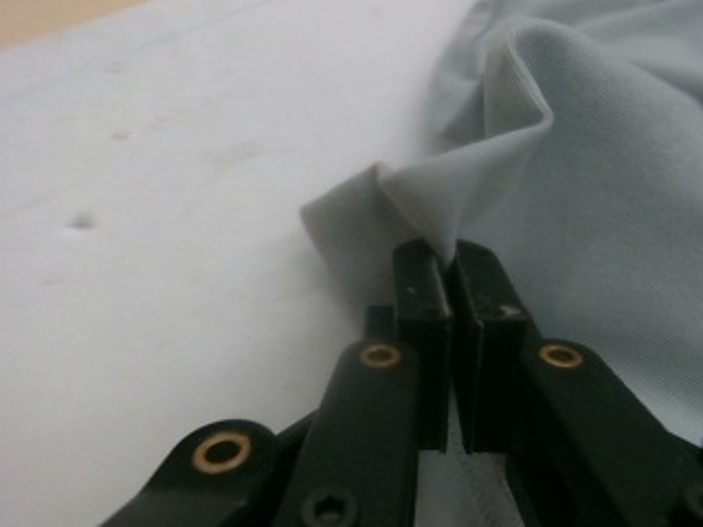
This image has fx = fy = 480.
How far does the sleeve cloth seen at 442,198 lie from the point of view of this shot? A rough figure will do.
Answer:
4 in
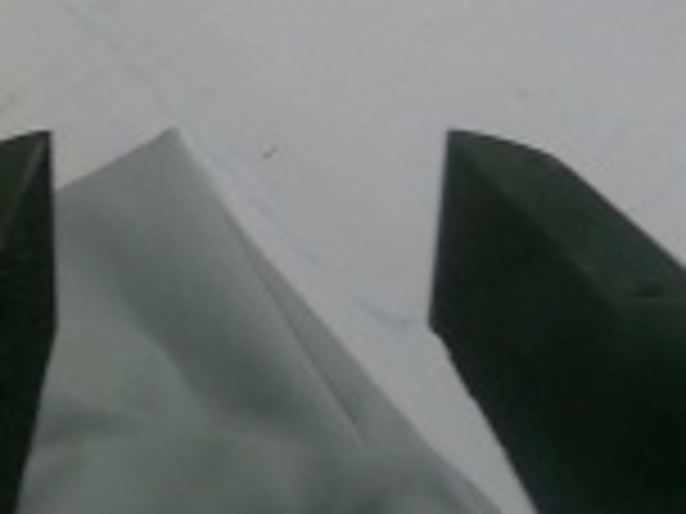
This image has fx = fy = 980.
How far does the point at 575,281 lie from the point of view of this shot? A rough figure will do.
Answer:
3 in
